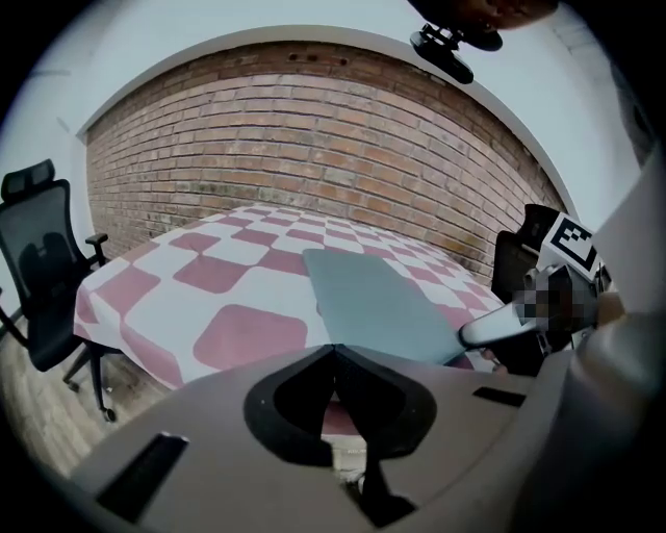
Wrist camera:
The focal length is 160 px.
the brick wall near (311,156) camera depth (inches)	19.9
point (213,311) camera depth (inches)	4.8
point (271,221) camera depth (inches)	15.5
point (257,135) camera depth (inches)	18.2
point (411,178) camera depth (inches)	20.7
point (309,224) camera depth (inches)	17.4
